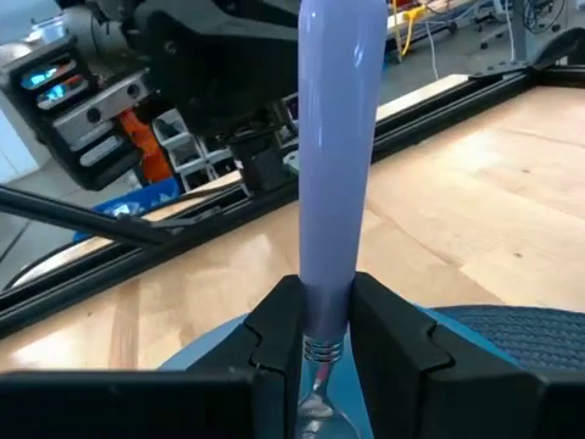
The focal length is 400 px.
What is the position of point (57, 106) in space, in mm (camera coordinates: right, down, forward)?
(-98, -47, 161)

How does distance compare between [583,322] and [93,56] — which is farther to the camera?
[583,322]

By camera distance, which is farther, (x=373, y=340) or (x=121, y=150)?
(x=121, y=150)

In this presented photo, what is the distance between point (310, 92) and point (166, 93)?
117 millimetres

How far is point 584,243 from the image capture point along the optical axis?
0.831 ft

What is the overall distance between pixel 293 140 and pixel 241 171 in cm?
6.6

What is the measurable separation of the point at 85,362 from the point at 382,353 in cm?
31.7

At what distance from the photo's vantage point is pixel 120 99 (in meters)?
0.170

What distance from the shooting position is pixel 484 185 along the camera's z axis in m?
0.347

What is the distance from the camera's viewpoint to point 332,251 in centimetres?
9.0

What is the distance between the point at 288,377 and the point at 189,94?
143 millimetres

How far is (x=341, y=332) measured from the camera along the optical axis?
0.102 m

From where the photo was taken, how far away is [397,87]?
141.73 inches

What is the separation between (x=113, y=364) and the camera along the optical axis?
304 mm

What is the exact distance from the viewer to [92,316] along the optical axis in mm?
377

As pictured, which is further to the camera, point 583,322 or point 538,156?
point 538,156

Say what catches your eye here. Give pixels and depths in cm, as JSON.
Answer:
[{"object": "lavender handle", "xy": [328, 159], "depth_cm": 8.1}]

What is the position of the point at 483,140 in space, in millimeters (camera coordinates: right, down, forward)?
(201, -83, 420)
